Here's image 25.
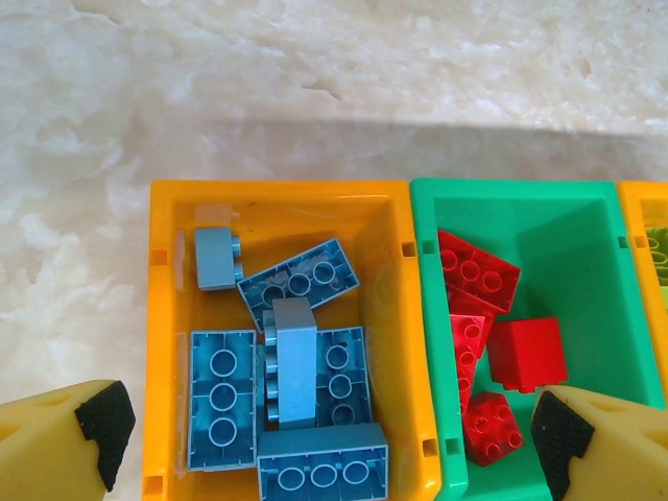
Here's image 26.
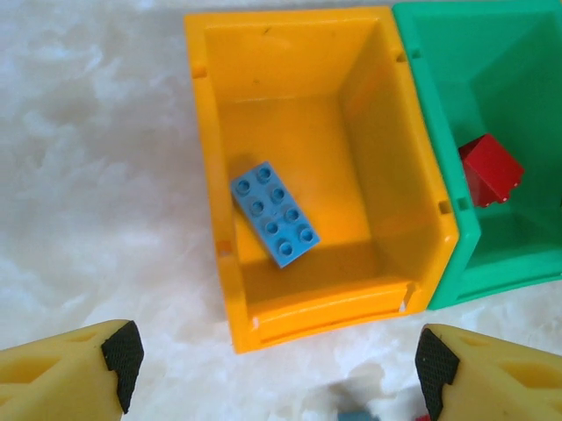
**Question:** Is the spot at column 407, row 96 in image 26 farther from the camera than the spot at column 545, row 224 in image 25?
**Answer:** no

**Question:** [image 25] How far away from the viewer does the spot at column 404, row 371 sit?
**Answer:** 0.189 metres

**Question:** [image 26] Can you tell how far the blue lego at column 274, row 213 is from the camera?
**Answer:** 0.219 metres

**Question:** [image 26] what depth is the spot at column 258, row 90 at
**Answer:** 0.250 metres

